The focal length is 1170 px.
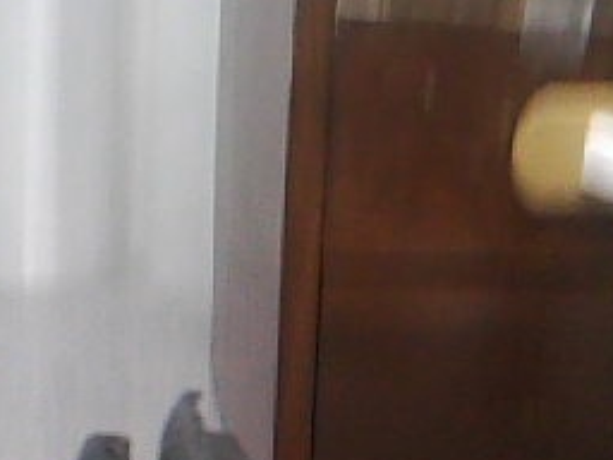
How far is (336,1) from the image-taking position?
0.35 m

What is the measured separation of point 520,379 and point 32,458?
0.744ft

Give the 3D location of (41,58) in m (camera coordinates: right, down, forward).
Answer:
(-0.174, -0.113, 0.763)

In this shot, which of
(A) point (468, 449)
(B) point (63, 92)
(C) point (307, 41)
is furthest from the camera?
(B) point (63, 92)

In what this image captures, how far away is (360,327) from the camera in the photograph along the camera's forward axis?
369 mm

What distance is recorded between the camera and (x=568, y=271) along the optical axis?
0.37 metres

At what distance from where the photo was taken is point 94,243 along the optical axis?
2.620ft

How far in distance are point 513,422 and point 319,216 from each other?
9.1 centimetres

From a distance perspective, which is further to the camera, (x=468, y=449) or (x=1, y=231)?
(x=1, y=231)

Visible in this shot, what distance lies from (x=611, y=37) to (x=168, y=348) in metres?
0.38

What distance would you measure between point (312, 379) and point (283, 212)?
0.178 ft

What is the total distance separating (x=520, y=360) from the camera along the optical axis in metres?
0.38

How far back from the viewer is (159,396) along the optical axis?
0.59 meters

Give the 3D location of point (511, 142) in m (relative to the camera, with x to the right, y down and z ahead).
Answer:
(0.061, -0.026, 0.363)

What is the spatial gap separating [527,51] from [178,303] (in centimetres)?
44.6

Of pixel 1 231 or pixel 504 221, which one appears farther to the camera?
pixel 1 231

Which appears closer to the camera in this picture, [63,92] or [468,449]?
[468,449]

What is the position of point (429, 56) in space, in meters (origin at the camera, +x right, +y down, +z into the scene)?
(0.036, -0.051, 0.355)

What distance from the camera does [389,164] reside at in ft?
1.18

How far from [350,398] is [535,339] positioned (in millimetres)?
60

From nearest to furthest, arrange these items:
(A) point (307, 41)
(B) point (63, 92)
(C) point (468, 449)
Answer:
(A) point (307, 41) → (C) point (468, 449) → (B) point (63, 92)

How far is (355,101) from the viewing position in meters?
0.36

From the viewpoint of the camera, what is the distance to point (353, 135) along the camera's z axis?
357mm
